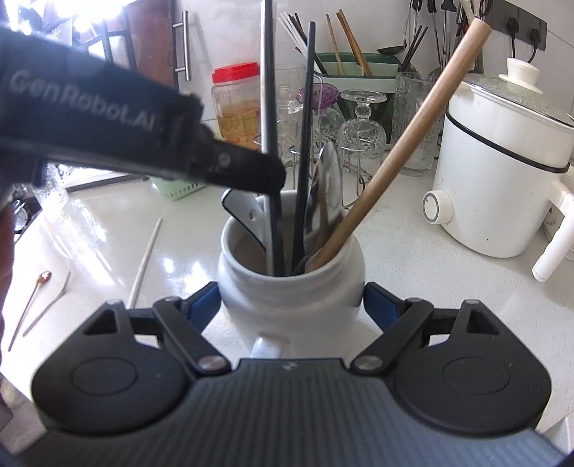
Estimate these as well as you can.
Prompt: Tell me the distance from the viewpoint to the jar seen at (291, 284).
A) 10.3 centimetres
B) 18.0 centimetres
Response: A

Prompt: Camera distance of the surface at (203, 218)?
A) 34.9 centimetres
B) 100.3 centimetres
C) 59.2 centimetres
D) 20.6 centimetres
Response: A

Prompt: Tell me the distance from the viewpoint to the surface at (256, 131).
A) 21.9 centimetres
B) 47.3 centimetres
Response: B

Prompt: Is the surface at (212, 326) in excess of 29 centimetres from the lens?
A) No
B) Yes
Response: A

